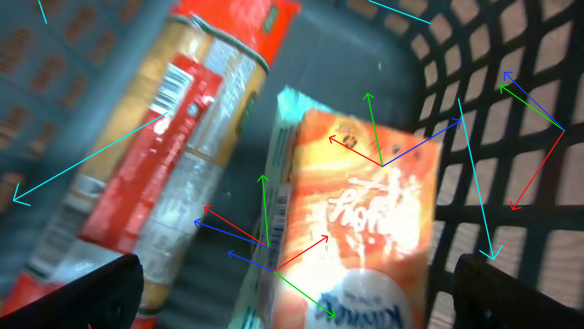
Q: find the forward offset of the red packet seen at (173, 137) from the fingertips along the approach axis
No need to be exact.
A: about 4 in
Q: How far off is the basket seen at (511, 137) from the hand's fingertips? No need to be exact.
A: about 5 in
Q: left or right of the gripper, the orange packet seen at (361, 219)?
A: right
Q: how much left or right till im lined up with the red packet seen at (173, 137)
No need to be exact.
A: 3 in to the left
